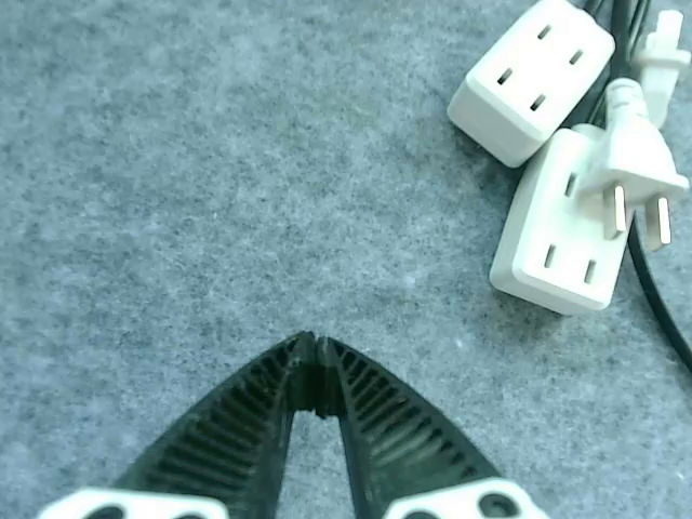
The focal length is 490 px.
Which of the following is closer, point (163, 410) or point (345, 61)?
point (163, 410)

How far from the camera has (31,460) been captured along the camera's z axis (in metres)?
0.130

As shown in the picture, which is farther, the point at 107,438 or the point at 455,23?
the point at 455,23

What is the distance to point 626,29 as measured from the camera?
15.4 cm

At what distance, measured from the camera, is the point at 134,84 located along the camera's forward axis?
14.8cm

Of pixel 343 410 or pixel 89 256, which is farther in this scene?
pixel 89 256

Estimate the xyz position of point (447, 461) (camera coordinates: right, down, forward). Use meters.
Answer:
(0.015, 0.035, 0.086)

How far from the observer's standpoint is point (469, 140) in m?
0.153

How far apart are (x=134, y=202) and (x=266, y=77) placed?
55 millimetres

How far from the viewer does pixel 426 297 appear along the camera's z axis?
0.471 feet

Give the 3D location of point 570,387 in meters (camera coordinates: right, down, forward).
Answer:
(0.061, 0.037, 0.142)

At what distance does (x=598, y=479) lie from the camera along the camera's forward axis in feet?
0.454

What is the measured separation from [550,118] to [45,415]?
0.160m

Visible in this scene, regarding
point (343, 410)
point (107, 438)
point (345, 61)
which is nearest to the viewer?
point (343, 410)

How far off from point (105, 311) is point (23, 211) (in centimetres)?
3.8

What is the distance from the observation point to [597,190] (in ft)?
0.425

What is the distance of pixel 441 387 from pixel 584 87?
95mm

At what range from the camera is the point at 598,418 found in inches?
5.56

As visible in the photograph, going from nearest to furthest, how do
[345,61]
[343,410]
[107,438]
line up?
[343,410] < [107,438] < [345,61]

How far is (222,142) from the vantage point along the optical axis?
147mm

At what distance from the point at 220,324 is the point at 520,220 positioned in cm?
9.0

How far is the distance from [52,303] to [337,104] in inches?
3.97

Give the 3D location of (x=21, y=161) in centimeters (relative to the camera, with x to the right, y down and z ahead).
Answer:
(-9.9, -2.9, 14.2)
